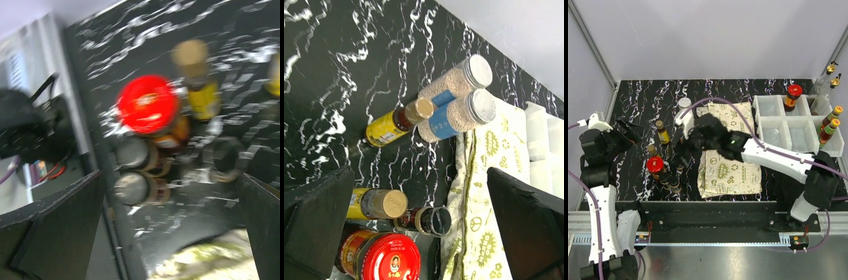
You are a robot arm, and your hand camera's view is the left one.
Would the gripper have to move left or right to meet the red-capped jar seen at (148, 104)? left
How far is the red-capped jar seen at (148, 104) beyond where the jaws currently end, along the gripper axis, in meters? 0.114
